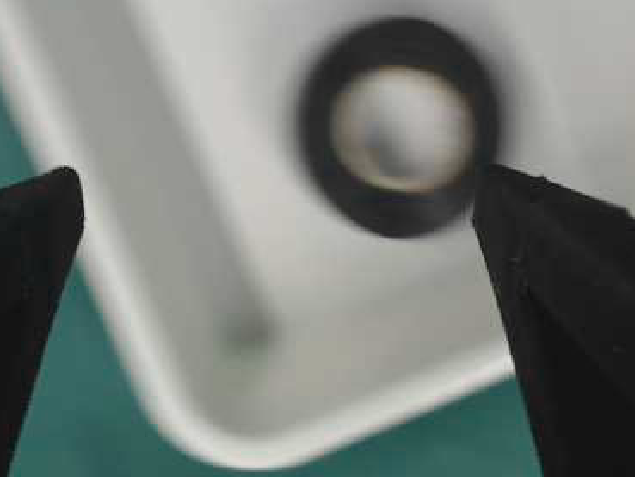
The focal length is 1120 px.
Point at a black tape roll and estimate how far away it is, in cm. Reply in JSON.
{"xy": [420, 45], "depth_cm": 32.4}
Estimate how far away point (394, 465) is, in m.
0.352
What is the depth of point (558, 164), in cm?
35.4
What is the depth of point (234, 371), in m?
0.332
